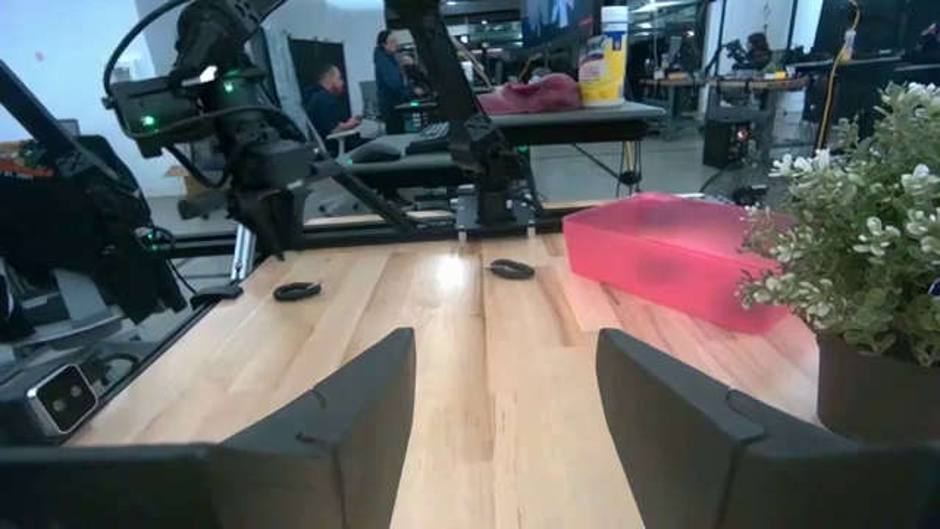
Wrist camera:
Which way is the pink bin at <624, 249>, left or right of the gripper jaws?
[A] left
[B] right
[B]
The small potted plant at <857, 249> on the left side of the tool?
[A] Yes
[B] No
[B]
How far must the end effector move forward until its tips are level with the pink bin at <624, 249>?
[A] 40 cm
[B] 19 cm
[A]
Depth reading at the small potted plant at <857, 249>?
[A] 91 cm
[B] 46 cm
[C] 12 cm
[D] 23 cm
[D]
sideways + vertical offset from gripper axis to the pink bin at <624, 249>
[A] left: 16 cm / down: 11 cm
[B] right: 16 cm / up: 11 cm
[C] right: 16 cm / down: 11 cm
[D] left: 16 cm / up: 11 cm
[C]
